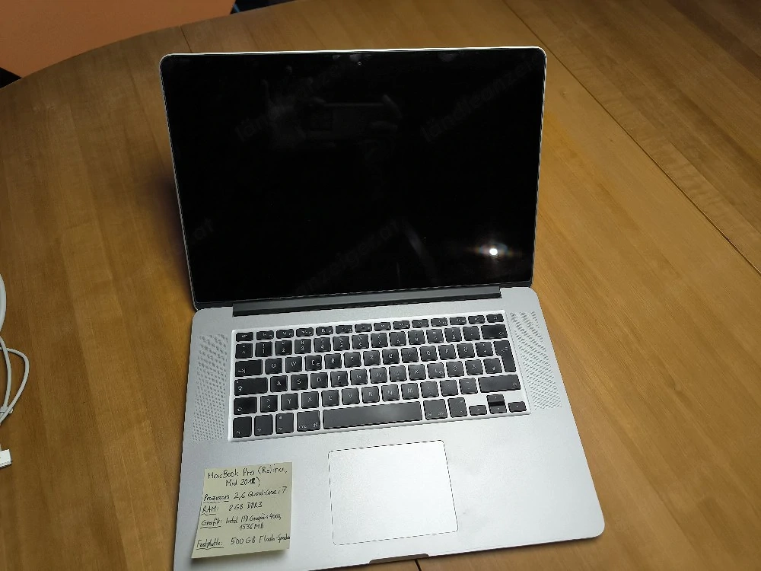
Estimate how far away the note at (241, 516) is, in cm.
44.2
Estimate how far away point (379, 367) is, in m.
0.51
